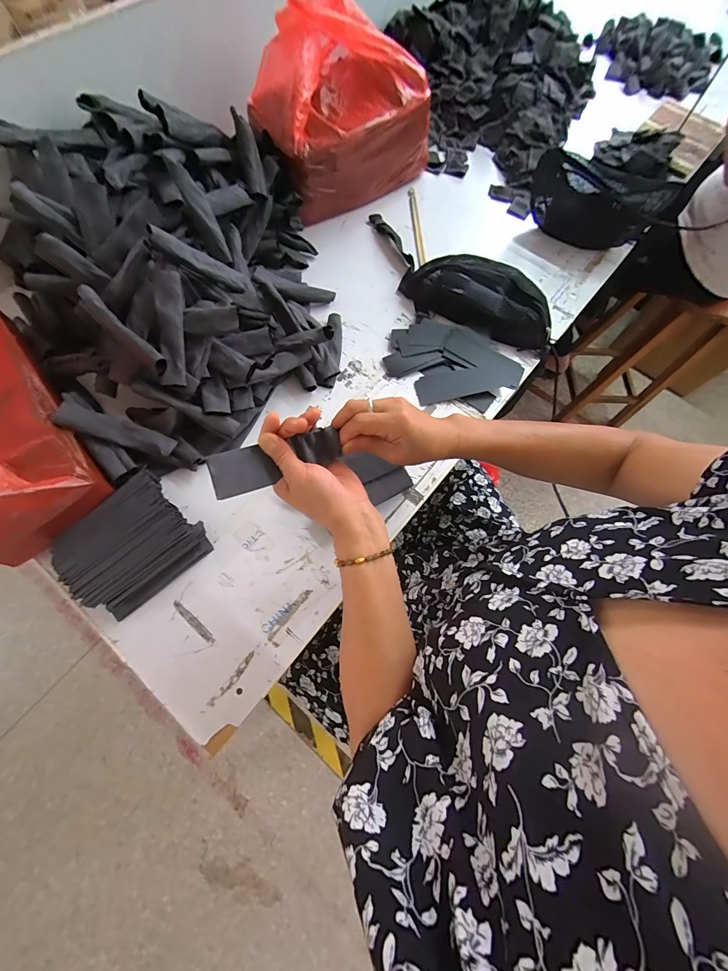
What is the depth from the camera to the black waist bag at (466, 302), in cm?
66.7
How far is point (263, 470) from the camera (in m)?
0.346
